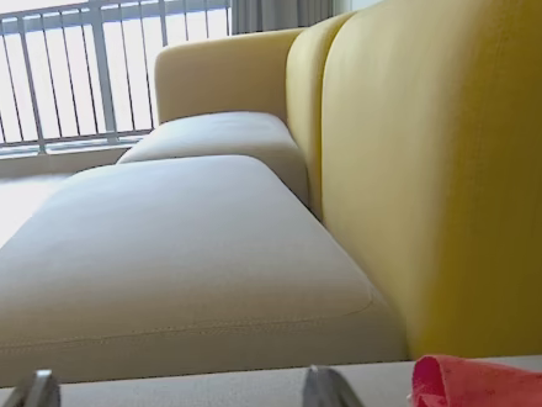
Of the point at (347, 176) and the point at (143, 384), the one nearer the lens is the point at (143, 384).
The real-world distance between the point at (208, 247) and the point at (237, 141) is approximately 45 inches.
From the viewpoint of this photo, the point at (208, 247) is 34 inches away.
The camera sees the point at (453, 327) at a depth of 25 inches.
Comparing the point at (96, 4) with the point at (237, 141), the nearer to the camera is the point at (237, 141).
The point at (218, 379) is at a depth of 18 inches.
